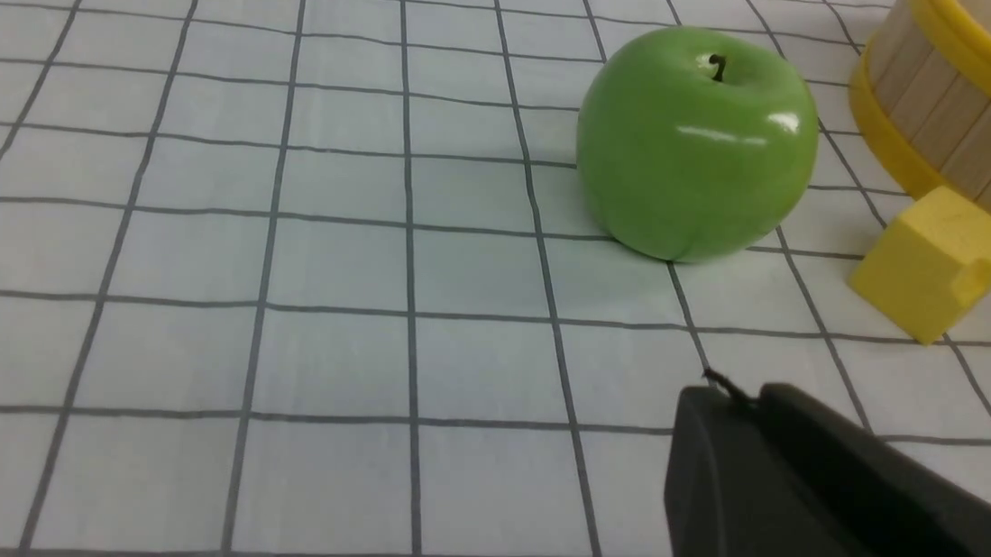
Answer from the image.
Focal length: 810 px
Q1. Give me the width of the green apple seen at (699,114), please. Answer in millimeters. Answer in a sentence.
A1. Edge to edge, the green apple seen at (699,114) spans 76 millimeters.

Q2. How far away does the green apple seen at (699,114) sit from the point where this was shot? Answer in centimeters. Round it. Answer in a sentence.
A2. The z-distance from the camera to the green apple seen at (699,114) is 25 centimeters.

